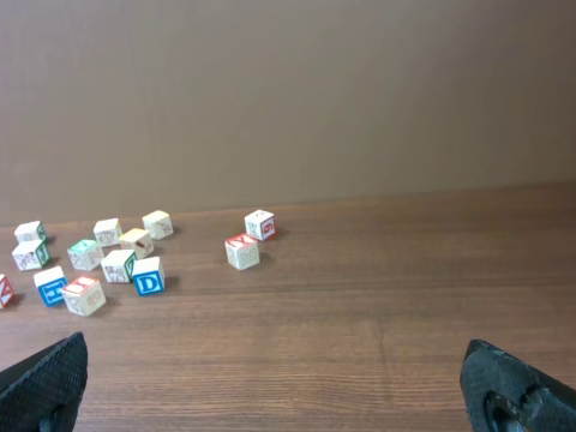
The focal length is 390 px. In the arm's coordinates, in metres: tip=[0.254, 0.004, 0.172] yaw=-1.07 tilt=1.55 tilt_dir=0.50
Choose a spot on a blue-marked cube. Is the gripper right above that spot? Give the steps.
Blue-marked cube: pixel (149, 269)
Going straight down, the gripper lands: below the image
Gap right in the image ≈ -0.160 m
Gap up in the image ≈ 0.297 m
Image right, in the arm's axes = (cos(yaw), sin(yaw)) = (cos(-1.07), sin(-1.07)) = (0.480, -0.877)
Image up, in the arm's axes = (-sin(yaw), cos(yaw)) = (0.877, 0.480)
Move = gap right × image right + gap up × image up = -0.160 × (0.480, -0.877) + 0.297 × (0.877, 0.480) = (0.184, 0.283) m
Target = tip + move = (0.254, 0.004) + (0.184, 0.283) = (0.438, 0.287) m
Distance to move = √(0.184² + 0.283²) = 0.338 m
Lined up (within 0.02 m)? 0.338 ≥ 0.02, so no
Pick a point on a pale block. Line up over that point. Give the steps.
Pale block: pixel (82, 292)
Going straight down, the gripper lands: below the image
Gap right in the image ≈ -0.225 m
Gap up in the image ≈ 0.266 m
Image right, in the arm's axes = (cos(yaw), sin(yaw)) = (cos(-1.07), sin(-1.07)) = (0.480, -0.877)
Image up, in the arm's axes = (-sin(yaw), cos(yaw)) = (0.877, 0.480)
Move = gap right × image right + gap up × image up = -0.225 × (0.480, -0.877) + 0.266 × (0.877, 0.480) = (0.125, 0.325) m
Target = tip + move = (0.254, 0.004) + (0.125, 0.325) = (0.379, 0.329) m
Distance to move = √(0.125² + 0.325²) = 0.348 m
Lined up already (within 0.02 m)? 0.348 ≥ 0.02, so no
